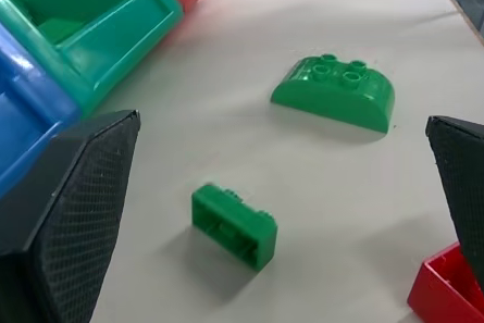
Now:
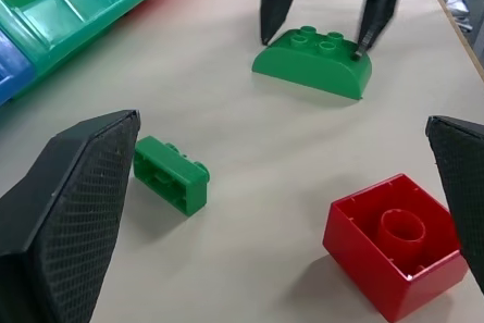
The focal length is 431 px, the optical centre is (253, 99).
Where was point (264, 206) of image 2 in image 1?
[334, 255]
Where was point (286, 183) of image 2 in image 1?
[351, 228]
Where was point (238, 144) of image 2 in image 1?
[294, 184]
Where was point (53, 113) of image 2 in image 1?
hidden
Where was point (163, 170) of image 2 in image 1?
[229, 222]
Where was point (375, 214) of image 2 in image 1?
[463, 270]
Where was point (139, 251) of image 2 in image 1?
[213, 314]
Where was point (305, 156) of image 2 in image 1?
[364, 196]
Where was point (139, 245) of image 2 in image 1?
[211, 306]
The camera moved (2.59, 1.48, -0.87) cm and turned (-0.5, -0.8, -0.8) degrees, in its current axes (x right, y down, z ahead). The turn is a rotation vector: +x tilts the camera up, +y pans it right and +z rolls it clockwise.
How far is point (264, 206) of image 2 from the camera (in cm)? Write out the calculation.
Match in image 1: (334, 255)
Lens distortion: small
With the camera's turn undone = (334, 255) rotated by (0.5, 0.8, 0.8) degrees = (338, 252)
Shift in x = 338 − 264 = 74 px
Pixels from centre = 338 − 253 = 85 px
Depth = (focal length × move right − pixels from centre × move ahead) ÷ shift = (431 × 2.59 − 85 × (-0.87)) ÷ 74 = (1116.29 − (-73.95)) ÷ 74 = 1190.24 ÷ 74 = 16.1 cm
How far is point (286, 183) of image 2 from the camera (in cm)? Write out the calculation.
Match in image 1: (351, 228)
Lens distortion: small
With the camera's turn undone = (351, 228) rotated by (0.5, 0.8, 0.8) degrees = (355, 226)
Shift in x = 355 − 286 = 69 px
Pixels from centre = 355 − 253 = 102 px
Depth = (focal length × move right − pixels from centre × move ahead) ÷ shift = (431 × 2.59 − 102 × (-0.87)) ÷ 69 = (1116.29 − (-88.74)) ÷ 69 = 1205.03 ÷ 69 = 17.5 cm
